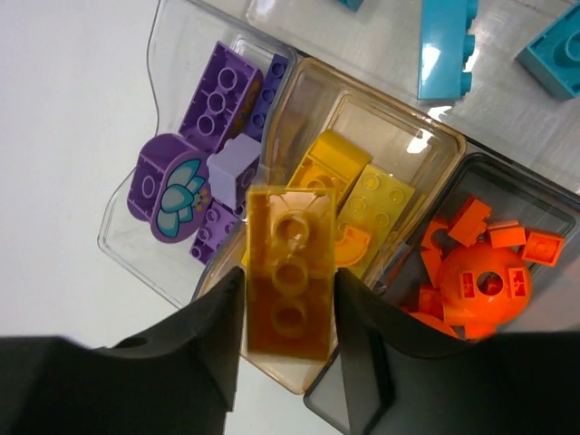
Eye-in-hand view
<question>Direction check: does moving the yellow-orange lego seen at [333, 162] to the purple lego seen at [228, 88] mean going left or right in the image?</question>
<answer>Left</answer>
<question>Quick check: is the purple brick seen at [232, 167] narrow enough for fingers that open to 4cm?</question>
<answer>Yes</answer>
<question>When the purple lego seen at [228, 88] is moved to the yellow lego seen at [291, 221], is the motion up or down in the image?</question>
<answer>Down</answer>
